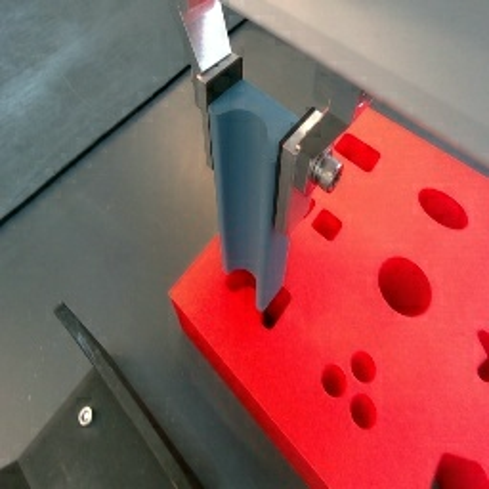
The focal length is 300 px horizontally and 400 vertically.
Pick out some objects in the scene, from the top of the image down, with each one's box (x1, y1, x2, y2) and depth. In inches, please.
red board with holes: [172, 111, 489, 489], 7.3 in
black metal bracket: [0, 304, 201, 489], 8.2 in

